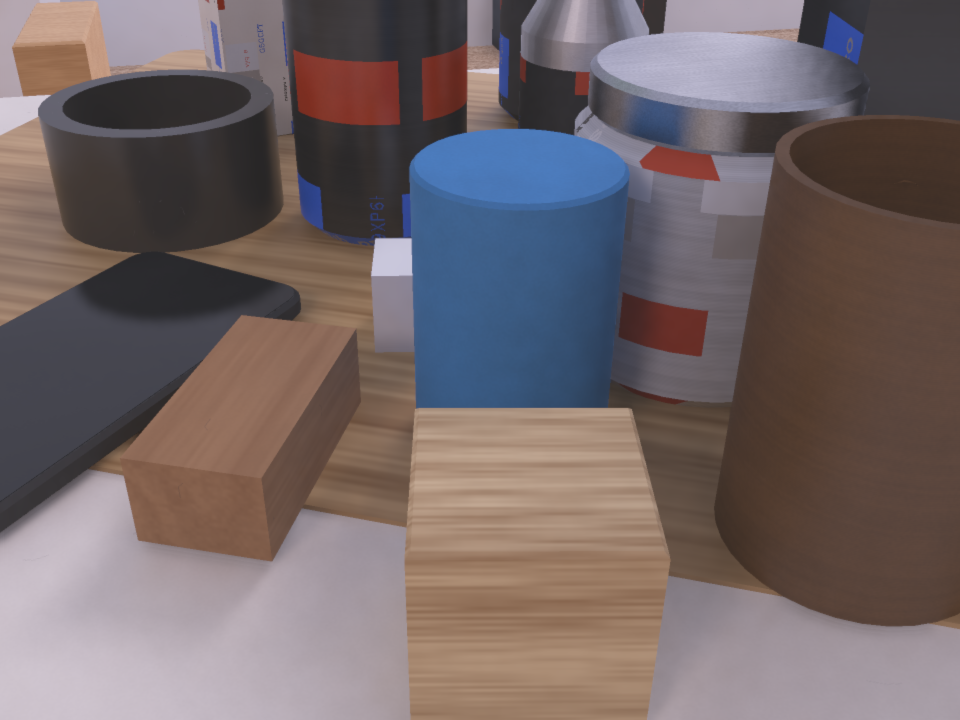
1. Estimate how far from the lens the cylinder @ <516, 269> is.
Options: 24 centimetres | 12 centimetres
24 centimetres
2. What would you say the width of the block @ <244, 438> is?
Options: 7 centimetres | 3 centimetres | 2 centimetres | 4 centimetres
4 centimetres
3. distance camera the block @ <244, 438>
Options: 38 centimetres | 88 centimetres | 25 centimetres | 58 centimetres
25 centimetres
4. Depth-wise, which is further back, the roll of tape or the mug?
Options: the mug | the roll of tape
the roll of tape
